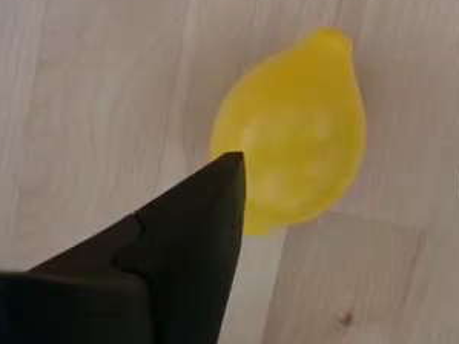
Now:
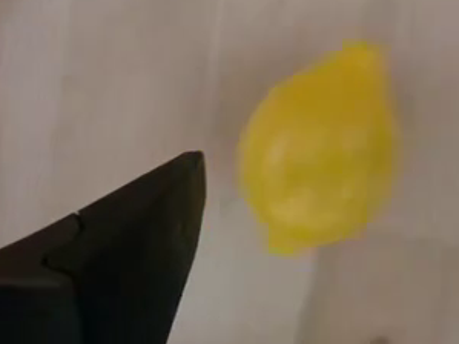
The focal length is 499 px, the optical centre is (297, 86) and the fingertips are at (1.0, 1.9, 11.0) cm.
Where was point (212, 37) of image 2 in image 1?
[187, 24]
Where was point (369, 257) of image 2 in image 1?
[337, 239]
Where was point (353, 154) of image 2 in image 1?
[323, 137]
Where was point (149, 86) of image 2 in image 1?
[124, 70]
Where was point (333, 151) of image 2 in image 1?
[304, 134]
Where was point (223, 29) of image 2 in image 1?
[198, 16]
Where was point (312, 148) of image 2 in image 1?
[284, 131]
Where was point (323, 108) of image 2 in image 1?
[294, 92]
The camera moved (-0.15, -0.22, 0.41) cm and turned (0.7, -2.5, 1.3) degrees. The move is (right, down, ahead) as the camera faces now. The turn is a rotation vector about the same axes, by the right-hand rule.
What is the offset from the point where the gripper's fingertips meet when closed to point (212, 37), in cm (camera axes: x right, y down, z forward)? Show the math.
Same point in image 1: (187, 24)
Lens distortion: small
With the camera's turn undone = (187, 24) rotated by (-0.7, 2.5, -1.3) degrees = (208, 33)
Disparity in x = 208 − 212 = -4 px, too small to triangulate
Estimated depth ≈ 13.9 cm
Right of the camera = (x − centre x) × depth / focal length = (212 − 297) × 13.9 / 499 = -2.4 cm
Down from the camera = (y − centre y) × depth / focal length = (37 − 86) × 13.9 / 499 = -1.4 cm
From the fingertips = (right, down, depth) − fingertips = (-2.4, -1.4, 13.9) − (1.0, 1.9, 11.0) = (-3.4, -3.3, 2.9) cm
Between the fingers? no
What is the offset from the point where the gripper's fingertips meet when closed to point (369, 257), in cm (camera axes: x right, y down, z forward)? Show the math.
Same point in image 1: (337, 239)
Lens distortion: small
With the camera's turn undone = (337, 239) rotated by (-0.7, 2.5, -1.3) degrees = (363, 245)
Disparity in y = 245 − 257 = -12 px
Pixels from centre = 245 − 86 = 159 px
Depth = (focal length × move down − pixels from centre × move ahead) / disparity = (499 × (-0.22) − 159 × 0.41) / (-12) = (-109.78 − 65.19) / (-12) = -174.97 / (-12) = 14.6 cm
Right of the camera = (x − centre x) × depth / focal length = (369 − 297) × 14.6 / 499 = 2.1 cm
Down from the camera = (y − centre y) × depth / focal length = (257 − 86) × 14.6 / 499 = 5.0 cm
From the fingertips = (right, down, depth) − fingertips = (2.1, 5.0, 14.6) − (1.0, 1.9, 11.0) = (1.1, 3.1, 3.6) cm
Between the fingers? no
